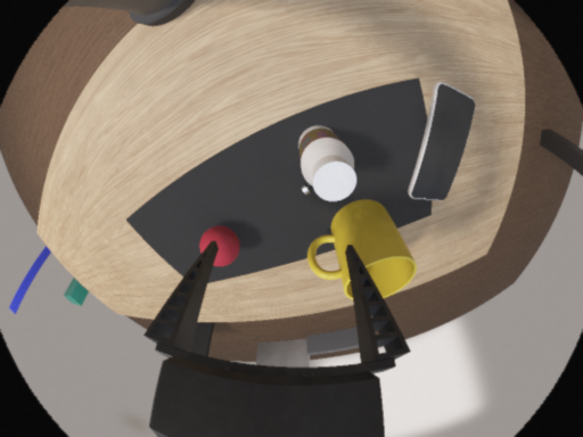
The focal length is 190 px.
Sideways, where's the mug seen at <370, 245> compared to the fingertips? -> Right: 87 millimetres.
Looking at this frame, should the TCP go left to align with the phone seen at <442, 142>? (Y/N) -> N.
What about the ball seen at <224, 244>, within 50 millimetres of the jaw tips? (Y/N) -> N.
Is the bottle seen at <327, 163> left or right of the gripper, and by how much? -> Right: 31 millimetres.
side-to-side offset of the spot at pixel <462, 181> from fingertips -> Right: 276 millimetres.
